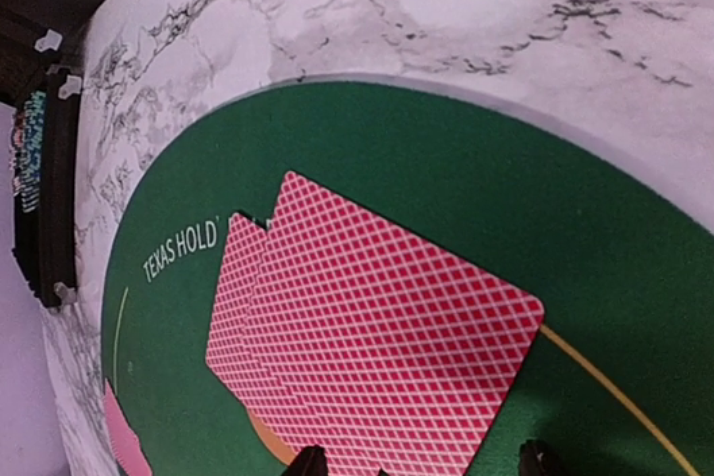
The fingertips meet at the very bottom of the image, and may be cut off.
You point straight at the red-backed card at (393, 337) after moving 8 millimetres left and 13 millimetres up.
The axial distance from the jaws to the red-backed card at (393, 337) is 31 millimetres.
